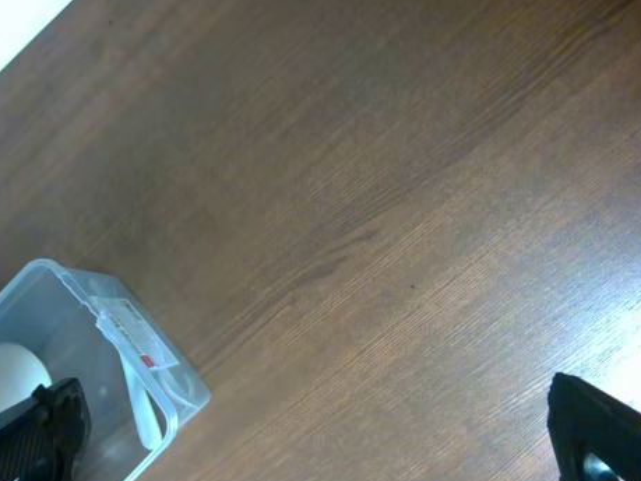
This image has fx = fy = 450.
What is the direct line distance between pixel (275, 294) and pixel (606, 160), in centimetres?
31.2 cm
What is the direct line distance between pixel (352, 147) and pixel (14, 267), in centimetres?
38.0 cm
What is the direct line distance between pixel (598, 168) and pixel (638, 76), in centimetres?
8.8 cm
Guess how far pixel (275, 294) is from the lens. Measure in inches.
16.7 in
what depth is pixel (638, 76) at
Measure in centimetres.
39.3 cm
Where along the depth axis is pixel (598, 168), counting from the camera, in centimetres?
39.1 cm
